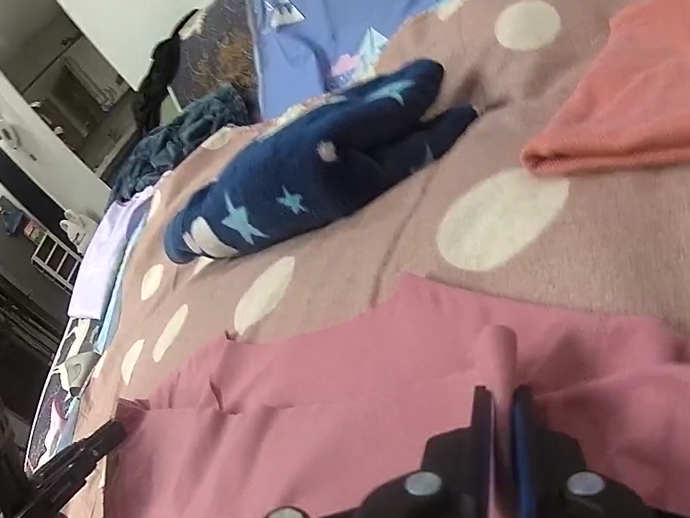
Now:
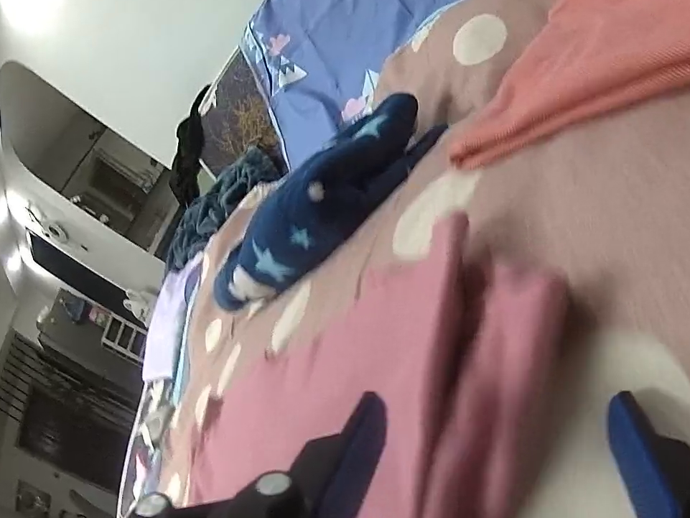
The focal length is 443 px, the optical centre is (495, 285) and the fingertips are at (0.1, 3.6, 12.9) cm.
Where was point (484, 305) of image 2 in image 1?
[610, 355]
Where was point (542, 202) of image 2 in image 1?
[675, 246]
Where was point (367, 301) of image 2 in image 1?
[402, 306]
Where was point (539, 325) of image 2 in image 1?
out of view
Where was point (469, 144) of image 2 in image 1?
[559, 147]
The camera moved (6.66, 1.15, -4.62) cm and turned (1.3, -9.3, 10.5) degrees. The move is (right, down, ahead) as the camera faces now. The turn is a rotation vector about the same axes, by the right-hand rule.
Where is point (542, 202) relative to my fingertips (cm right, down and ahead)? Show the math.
Same point in image 1: (675, 246)
Lens distortion: small
With the camera's turn undone = (675, 246) rotated by (-1.3, 9.3, -10.5) degrees = (754, 212)
Disparity in x = 754 - 542 = 212 px
Pixels from centre = 754 - 495 = 259 px
Depth = (focal length * move right - pixels from centre * move ahead) / disparity = (443 * 6.66 - 259 * (-4.62)) / 212 = (2950.38 - (-1196.58)) / 212 = 4146.96 / 212 = 19.6 cm
Right of the camera = (x - centre x) * depth / focal length = (542 - 495) * 19.6 / 443 = 2.1 cm
Down from the camera = (y - centre y) * depth / focal length = (202 - 285) * 19.6 / 443 = -3.7 cm
Offset = (right, down, depth) - fingertips = (2.1, -3.7, 19.6) - (0.1, 3.6, 12.9) = (2.0, -7.3, 6.7) cm
Between the fingers? no
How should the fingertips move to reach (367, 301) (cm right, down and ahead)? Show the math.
Same point in image 1: (402, 306)
Lens distortion: small
With the camera's turn undone = (402, 306) rotated by (-1.3, 9.3, -10.5) degrees = (481, 325)
Disparity in x = 481 - 367 = 114 px
Pixels from centre = 481 - 495 = -14 px
Depth = (focal length * move right - pixels from centre * move ahead) / disparity = (443 * 6.66 - (-14) * (-4.62)) / 114 = (2950.38 - 64.68) / 114 = 2885.7 / 114 = 25.3 cm
Right of the camera ~ -7.6 cm
Down from the camera ~ 1.0 cm
Offset = (right, down, depth) - fingertips = (-7.6, 1.0, 25.3) - (0.1, 3.6, 12.9) = (-7.7, -2.6, 12.4) cm
Between the fingers? no
